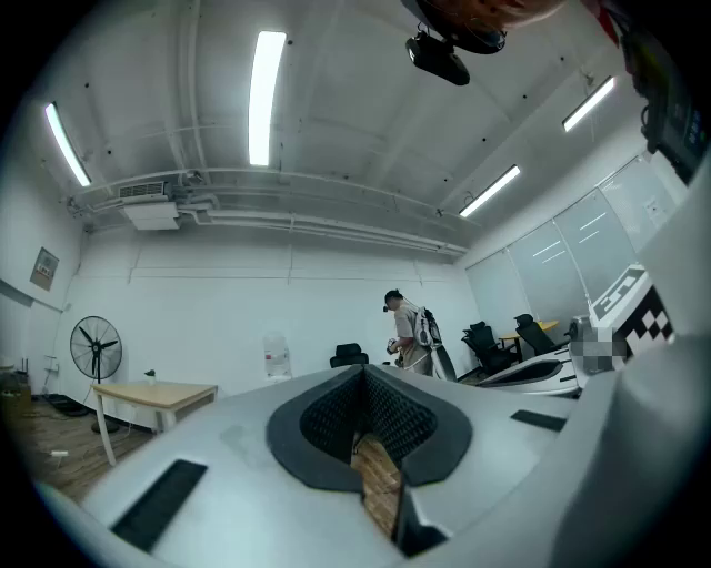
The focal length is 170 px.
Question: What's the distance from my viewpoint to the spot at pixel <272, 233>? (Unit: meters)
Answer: I'd say 2.426m.

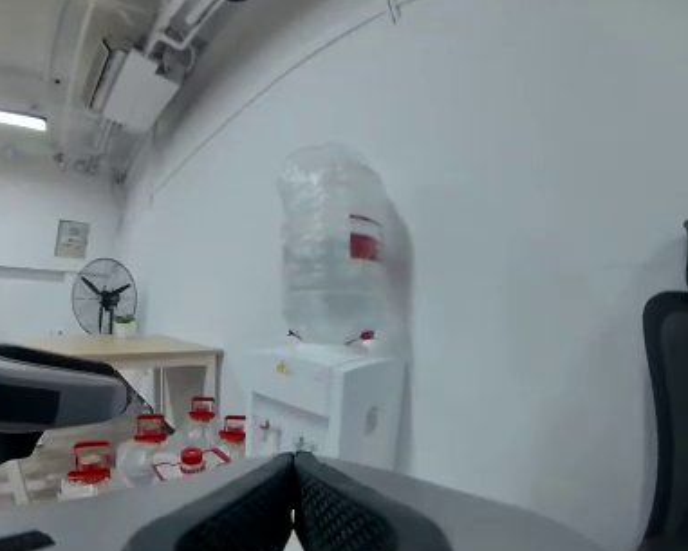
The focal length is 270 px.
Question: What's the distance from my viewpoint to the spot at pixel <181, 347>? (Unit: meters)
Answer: I'd say 1.112m.

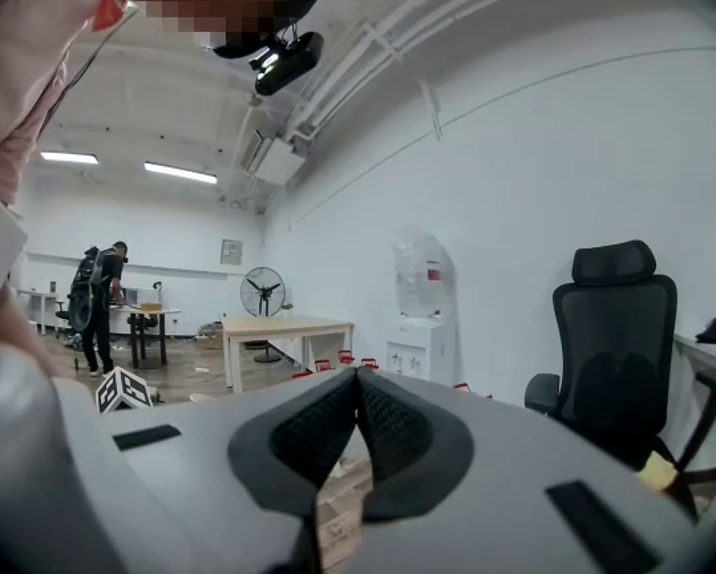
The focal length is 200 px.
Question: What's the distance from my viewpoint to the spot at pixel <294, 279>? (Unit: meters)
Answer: I'd say 2.708m.

